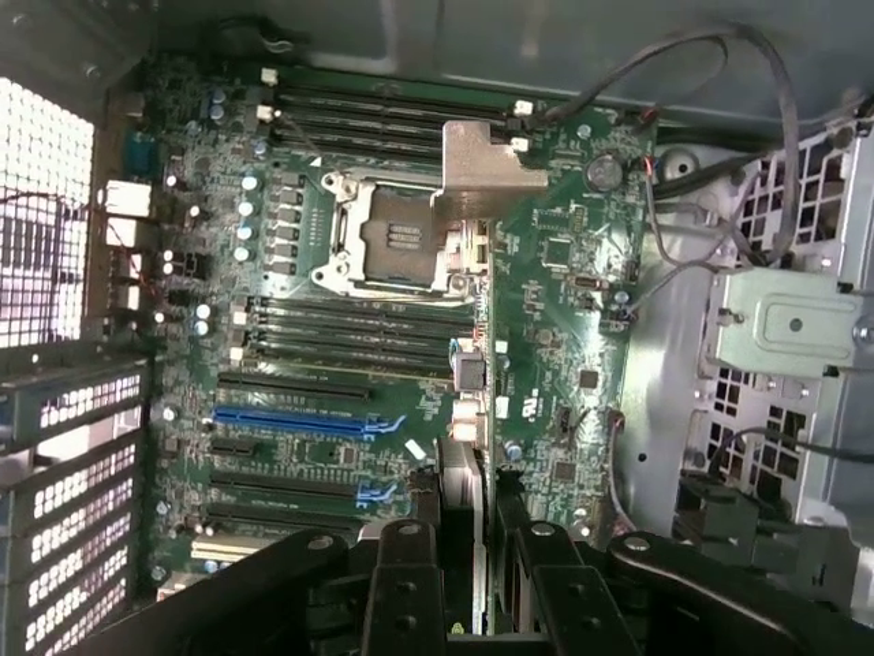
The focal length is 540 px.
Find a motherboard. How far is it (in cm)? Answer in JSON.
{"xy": [342, 335], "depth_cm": 31.9}
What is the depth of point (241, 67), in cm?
30.8
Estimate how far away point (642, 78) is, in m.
0.276
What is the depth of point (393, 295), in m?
0.317
